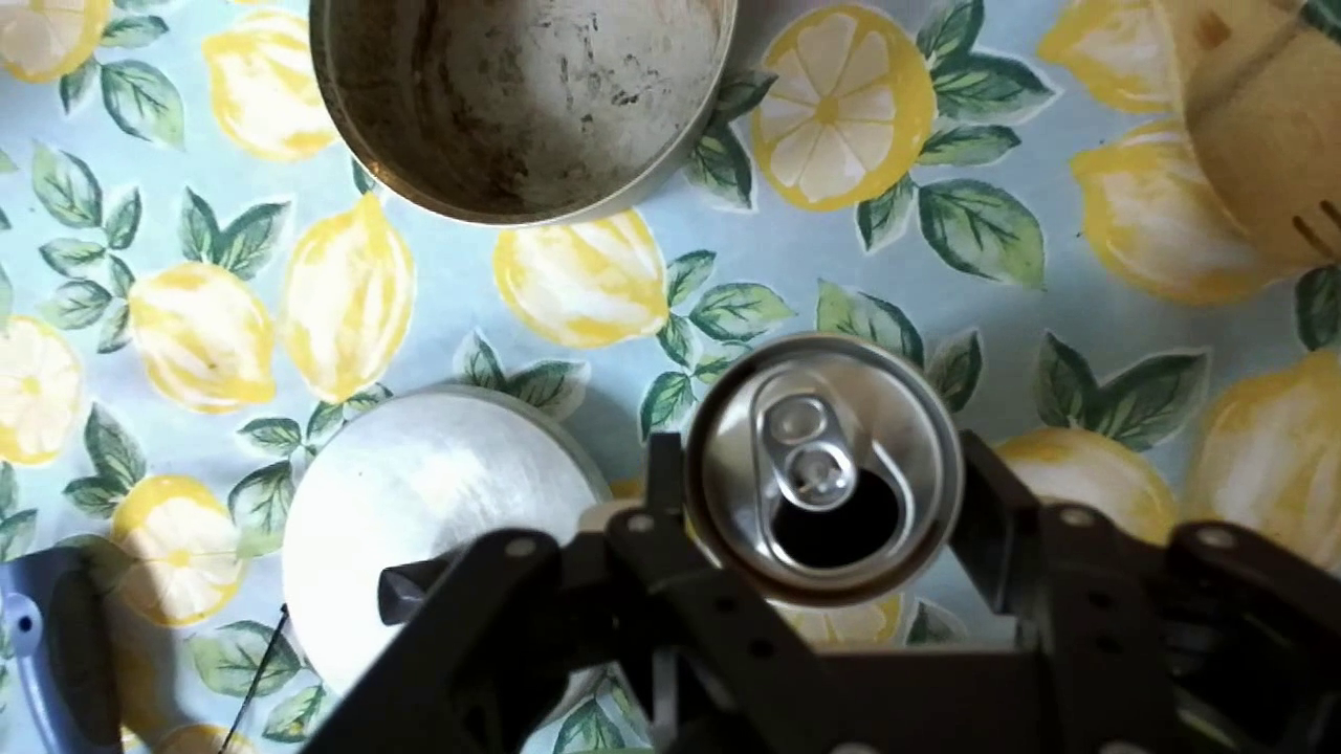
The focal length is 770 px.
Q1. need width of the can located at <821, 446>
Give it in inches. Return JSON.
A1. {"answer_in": 2.1}

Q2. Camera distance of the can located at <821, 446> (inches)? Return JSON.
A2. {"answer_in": 5.7}

